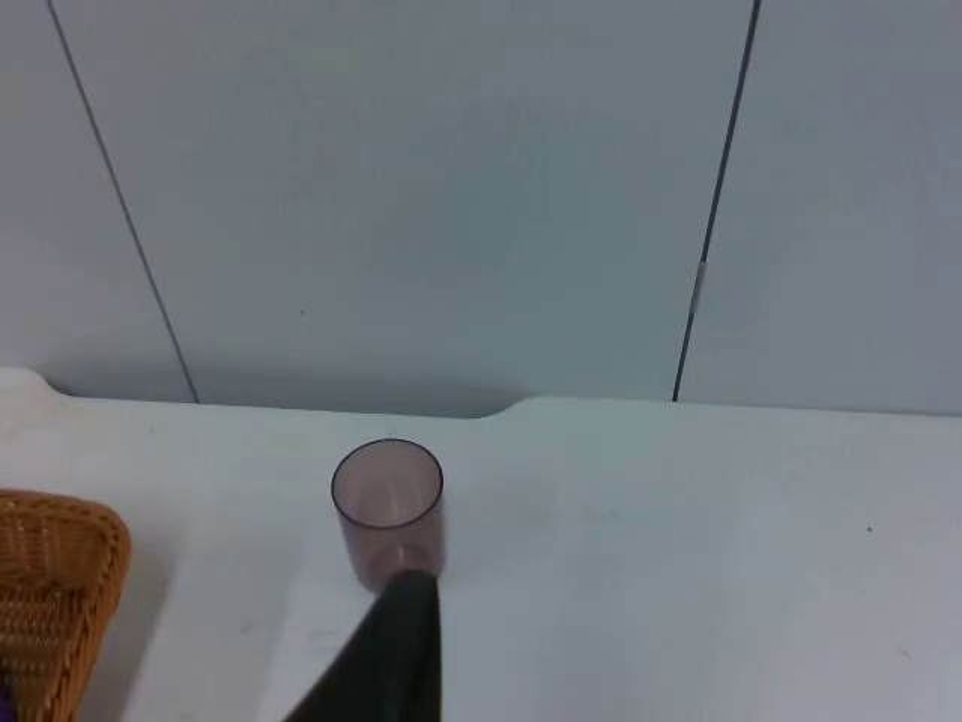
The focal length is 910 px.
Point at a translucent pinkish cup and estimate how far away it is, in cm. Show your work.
Location: (388, 482)
Opposite edges: (341, 525), (440, 499)
Apparent size = √((440 − 341)² + (525 − 499)²) = 102 px
Real size ≈ 6.4 cm
Distance = focal length × real size / apparent size = 910 × 6.4 / 102 = 57.1 cm
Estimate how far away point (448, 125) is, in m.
0.568
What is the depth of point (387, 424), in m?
0.739
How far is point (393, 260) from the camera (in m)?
0.658
